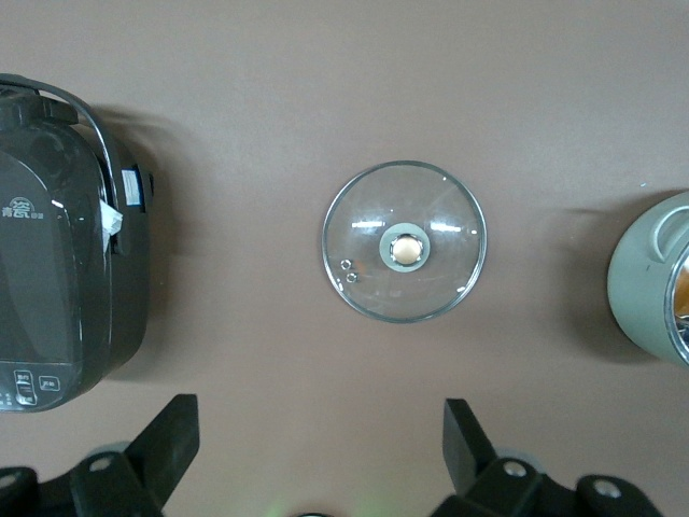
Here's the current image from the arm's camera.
The distance from the camera to the point at [141, 477] is 11.2 centimetres.
The direct distance between the point at [26, 33] and the point at [537, 67] works out to 72.2 centimetres.
From the look of it, the point at [537, 67] is 57.7 centimetres from the camera.
